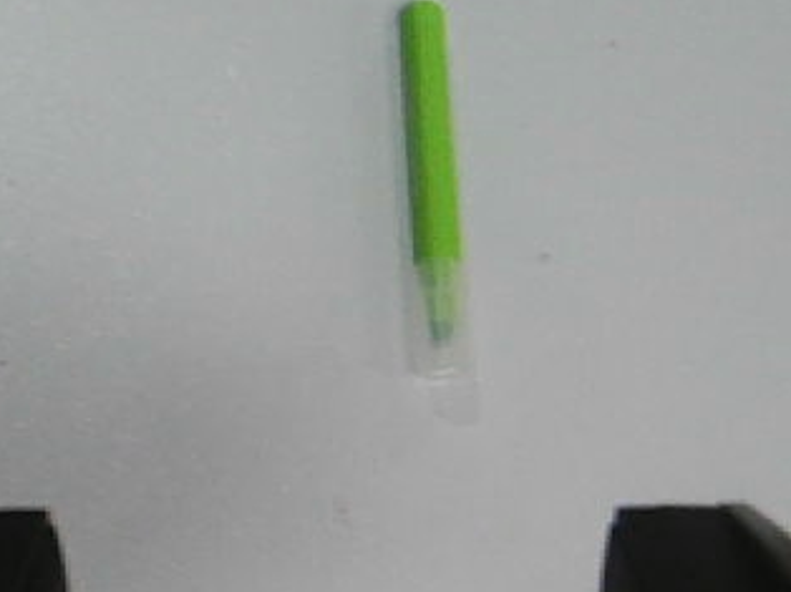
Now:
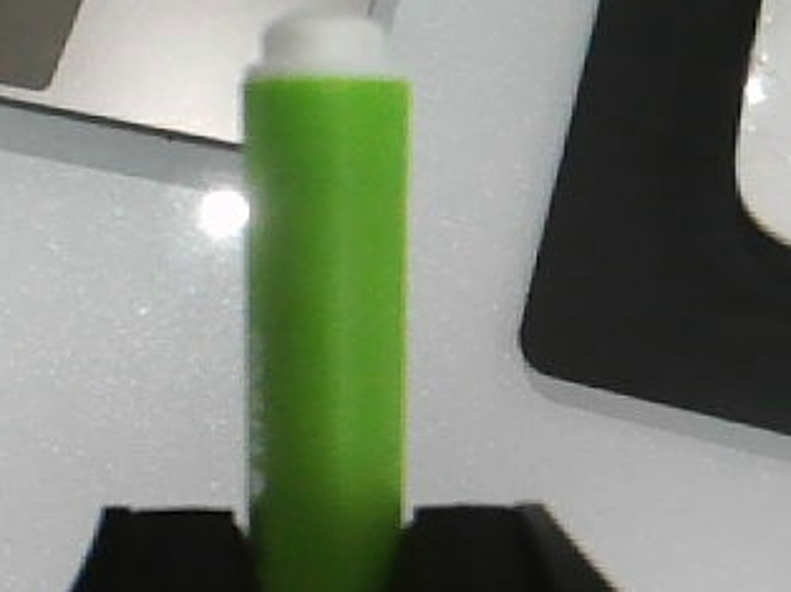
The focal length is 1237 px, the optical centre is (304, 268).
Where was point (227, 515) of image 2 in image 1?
on the gripper
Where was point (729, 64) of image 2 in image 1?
out of view
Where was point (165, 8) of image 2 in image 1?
out of view
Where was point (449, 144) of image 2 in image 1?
out of view
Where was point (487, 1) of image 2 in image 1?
out of view
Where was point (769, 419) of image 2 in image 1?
out of view
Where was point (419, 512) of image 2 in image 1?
on the gripper
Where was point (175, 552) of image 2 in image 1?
on the gripper
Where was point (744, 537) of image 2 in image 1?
out of view
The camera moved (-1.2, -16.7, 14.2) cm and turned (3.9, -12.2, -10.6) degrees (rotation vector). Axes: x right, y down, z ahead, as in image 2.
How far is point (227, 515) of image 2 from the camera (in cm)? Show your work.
In image 1: it moves with the camera, so can't triangulate
Estimated depth ≈ 11.2 cm
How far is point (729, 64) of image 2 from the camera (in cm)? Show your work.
In image 1: out of view, so can't triangulate
Estimated depth ≈ 35.4 cm
